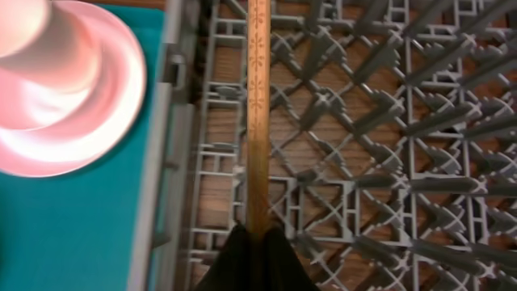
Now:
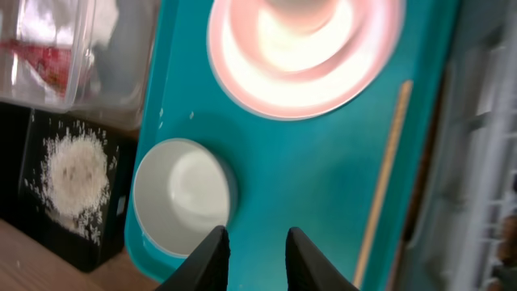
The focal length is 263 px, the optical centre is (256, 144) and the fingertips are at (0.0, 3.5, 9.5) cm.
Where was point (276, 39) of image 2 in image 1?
[39, 96]
